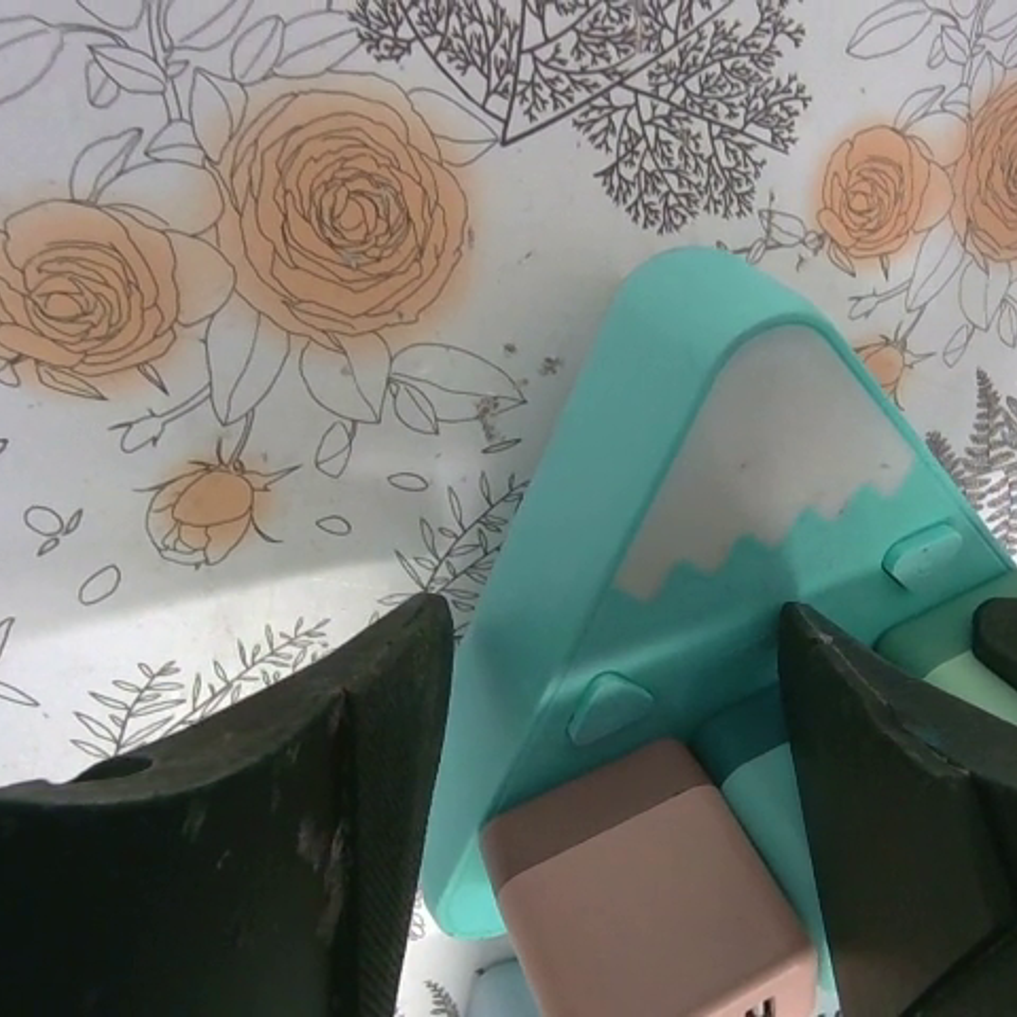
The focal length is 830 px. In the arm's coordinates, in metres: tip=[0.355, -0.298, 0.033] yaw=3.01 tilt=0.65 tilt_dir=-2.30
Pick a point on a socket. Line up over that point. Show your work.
Socket: at (632, 424)
Going straight down, the gripper lands at: (609, 614)
Offset right in the image ≈ -0.001 m
Offset up in the image ≈ 0.037 m
Image right, in the arm's axes = (cos(yaw), sin(yaw)) = (cos(3.01), sin(3.01)) = (-0.991, 0.131)
Image up, in the arm's axes = (-sin(yaw), cos(yaw)) = (-0.131, -0.991)
Move = offset right × image right + offset up × image up = -0.001 × (-0.991, 0.131) + 0.037 × (-0.131, -0.991) = (-0.004, -0.037) m
Goal = tip + move = (0.355, -0.298) + (-0.004, -0.037) = (0.351, -0.335) m
Length of the move = √((-0.004)² + (-0.037)²) = 0.037 m
Lined up to begin with (within 0.02 m)? 0.037 ≥ 0.02, so no
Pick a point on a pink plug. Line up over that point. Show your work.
Pink plug: at (643, 890)
Going straight down, the gripper lands at: (609, 614)
Offset right in the image ≈ -0.007 m (as if seen from straight overhead; perspective puts the point's pixel right of the landing spot)
Offset up in the image ≈ -0.034 m
Image right, in the arm's axes = (cos(yaw), sin(yaw)) = (cos(3.01), sin(3.01)) = (-0.991, 0.131)
Image up, in the arm's axes = (-sin(yaw), cos(yaw)) = (-0.131, -0.991)
Move = offset right × image right + offset up × image up = -0.007 × (-0.991, 0.131) + (-0.034) × (-0.131, -0.991) = (0.011, 0.033) m
Goal = tip + move = (0.355, -0.298) + (0.011, 0.033) = (0.366, -0.265) m
Length of the move = √(0.011² + 0.033²) = 0.035 m
Lined up to begin with (within 0.02 m)? 0.035 ≥ 0.02, so no
